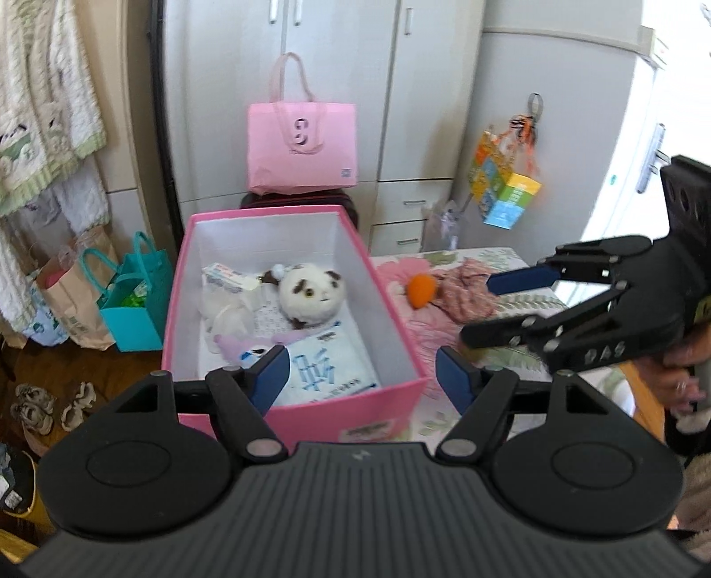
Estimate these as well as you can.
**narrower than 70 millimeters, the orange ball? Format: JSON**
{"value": true}

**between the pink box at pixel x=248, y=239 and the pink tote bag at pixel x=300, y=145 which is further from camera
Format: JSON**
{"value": "pink tote bag"}

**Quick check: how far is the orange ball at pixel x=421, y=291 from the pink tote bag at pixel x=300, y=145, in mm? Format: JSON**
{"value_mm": 629}

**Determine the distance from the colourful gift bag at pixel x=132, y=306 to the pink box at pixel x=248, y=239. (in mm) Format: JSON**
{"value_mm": 683}

